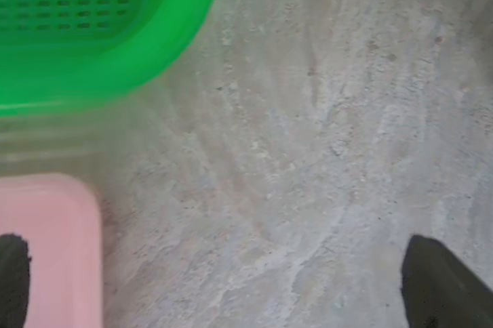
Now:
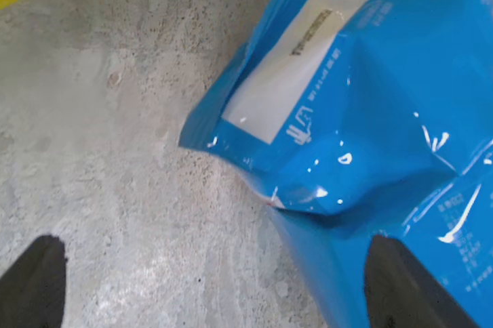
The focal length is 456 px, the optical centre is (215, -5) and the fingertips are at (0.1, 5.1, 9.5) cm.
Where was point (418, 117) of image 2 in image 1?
out of view
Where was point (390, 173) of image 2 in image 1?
out of view
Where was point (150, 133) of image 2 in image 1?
[456, 83]
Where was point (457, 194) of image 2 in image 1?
out of view
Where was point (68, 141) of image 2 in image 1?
[406, 62]
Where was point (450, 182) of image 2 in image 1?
out of view
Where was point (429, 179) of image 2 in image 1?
out of view
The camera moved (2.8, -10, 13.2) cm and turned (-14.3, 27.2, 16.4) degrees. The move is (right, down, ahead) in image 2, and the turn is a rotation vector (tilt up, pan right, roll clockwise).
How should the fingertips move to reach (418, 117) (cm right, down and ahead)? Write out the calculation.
Match in image 1: out of view, so can't triangulate
Estimated depth ≈ 13.2 cm
Right of the camera ≈ 5.9 cm
Down from the camera ≈ 3.3 cm
From the fingertips = (right, down, depth) - fingertips = (5.9, 3.3, 13.2) - (0.1, 5.1, 9.5) = (5.8, -1.8, 3.7) cm
Between the fingers? no
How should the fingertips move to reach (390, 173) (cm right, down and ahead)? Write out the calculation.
Match in image 1: out of view, so can't triangulate
Estimated depth ≈ 14.0 cm
Right of the camera ≈ 5.4 cm
Down from the camera ≈ 5.1 cm
From the fingertips = (right, down, depth) - fingertips = (5.4, 5.1, 14.0) - (0.1, 5.1, 9.5) = (5.3, 0.0, 4.5) cm
Between the fingers? no
